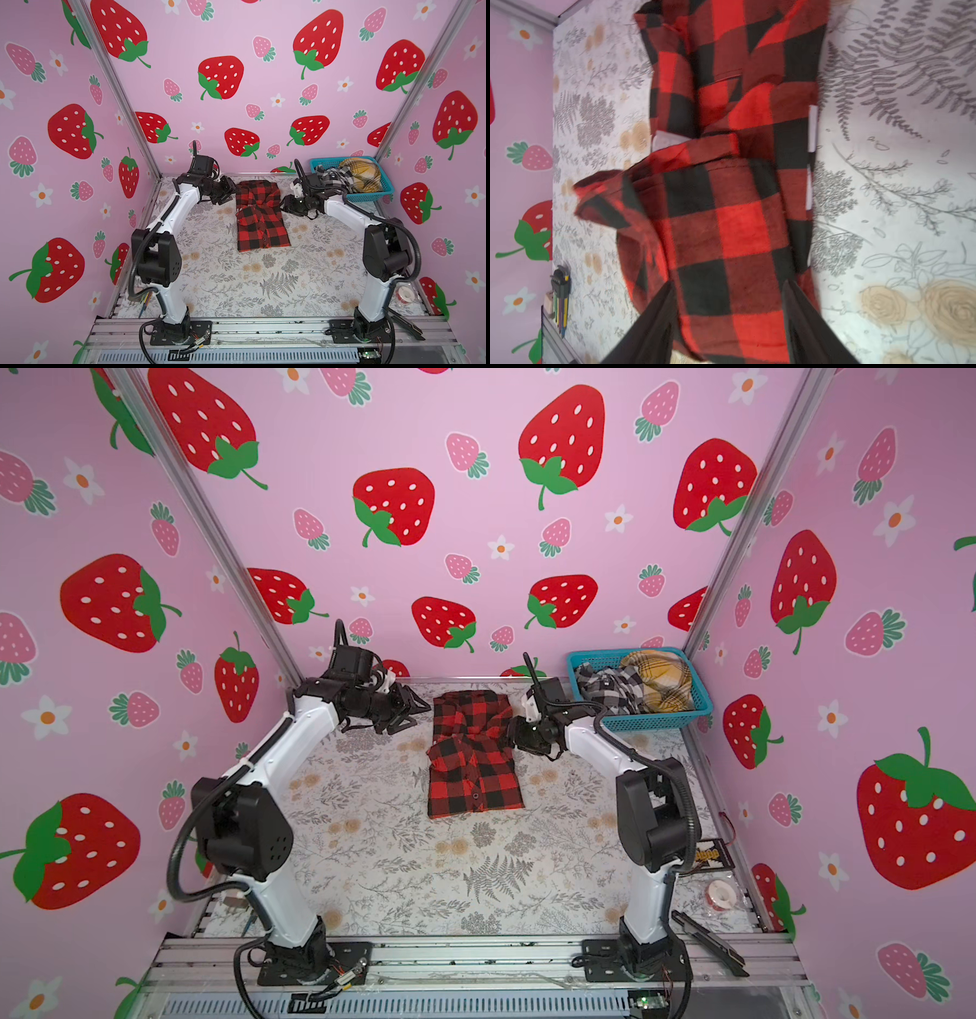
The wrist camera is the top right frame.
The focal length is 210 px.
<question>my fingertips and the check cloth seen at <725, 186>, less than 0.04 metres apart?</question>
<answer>no</answer>
